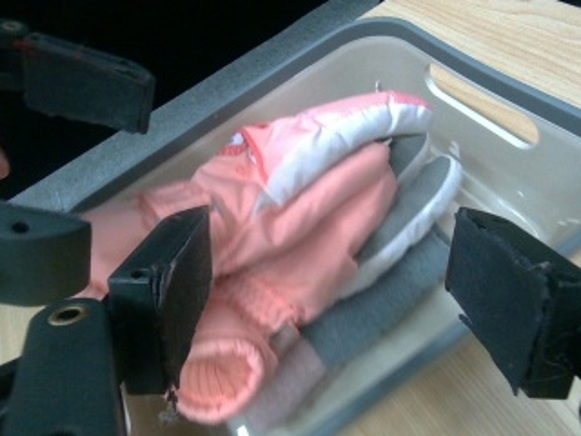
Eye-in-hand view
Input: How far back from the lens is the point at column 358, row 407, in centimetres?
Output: 14.2 cm
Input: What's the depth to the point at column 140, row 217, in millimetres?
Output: 166 mm
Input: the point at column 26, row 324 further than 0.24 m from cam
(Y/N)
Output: Y
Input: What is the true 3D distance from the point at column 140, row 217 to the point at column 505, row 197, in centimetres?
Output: 21.9 cm
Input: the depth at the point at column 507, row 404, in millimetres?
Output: 201 mm
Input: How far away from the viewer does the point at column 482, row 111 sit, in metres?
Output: 0.230 m
